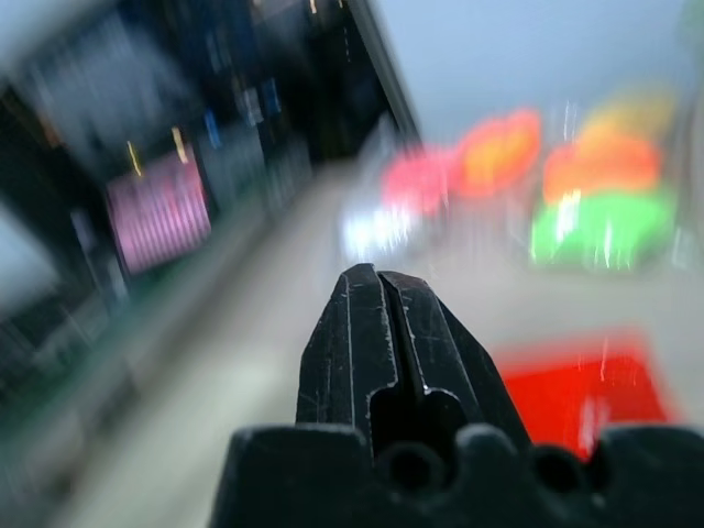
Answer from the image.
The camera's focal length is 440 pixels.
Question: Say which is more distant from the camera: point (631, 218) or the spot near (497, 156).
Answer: The spot near (497, 156)

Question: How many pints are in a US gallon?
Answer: There are eight pints in a US gallon.

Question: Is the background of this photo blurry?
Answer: Yes, very blurry.

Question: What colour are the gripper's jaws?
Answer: Black.

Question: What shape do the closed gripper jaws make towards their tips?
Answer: A tapered wedge.

